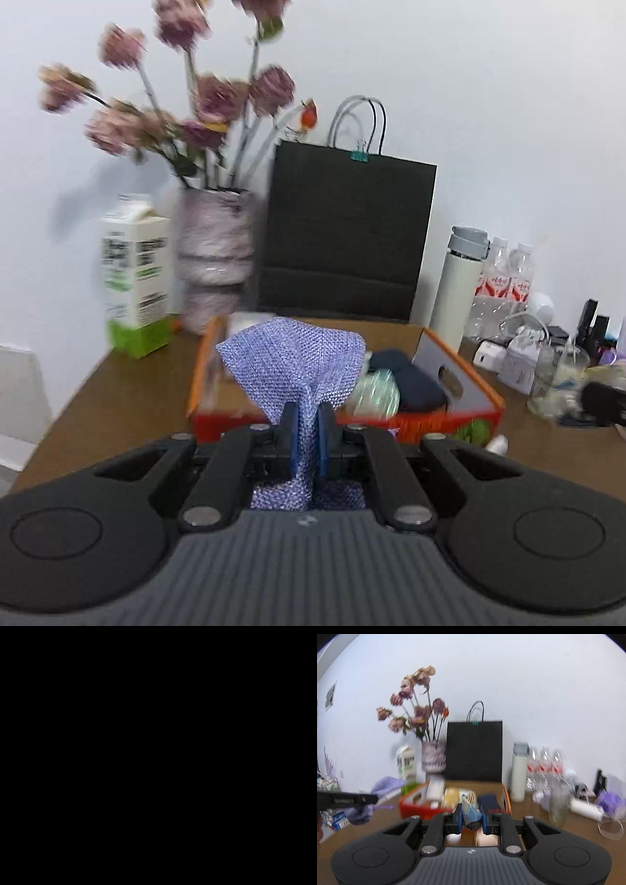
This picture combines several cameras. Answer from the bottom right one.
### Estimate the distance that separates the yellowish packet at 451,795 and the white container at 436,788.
approximately 84 millimeters

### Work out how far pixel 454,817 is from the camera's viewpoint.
approximately 102 millimeters

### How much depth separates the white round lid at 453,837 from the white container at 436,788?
approximately 215 millimeters

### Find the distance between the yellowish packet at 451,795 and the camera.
approximately 496 millimeters

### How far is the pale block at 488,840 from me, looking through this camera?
approximately 297 millimeters

